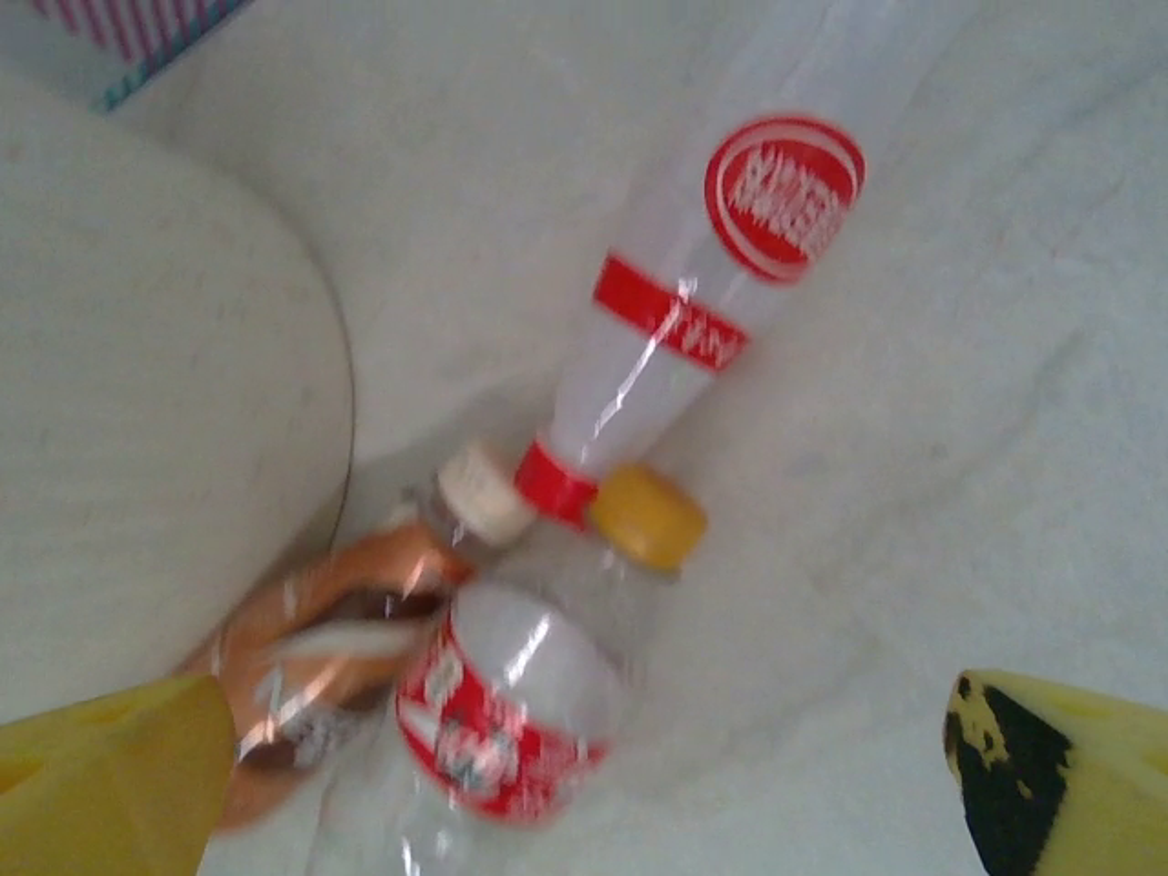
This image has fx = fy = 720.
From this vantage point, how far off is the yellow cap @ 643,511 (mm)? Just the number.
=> 182
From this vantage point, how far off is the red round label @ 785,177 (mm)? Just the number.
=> 165
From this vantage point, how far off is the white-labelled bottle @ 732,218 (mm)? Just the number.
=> 169
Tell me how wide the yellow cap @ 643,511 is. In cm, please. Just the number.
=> 3
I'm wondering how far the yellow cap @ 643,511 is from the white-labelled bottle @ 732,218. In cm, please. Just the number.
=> 7
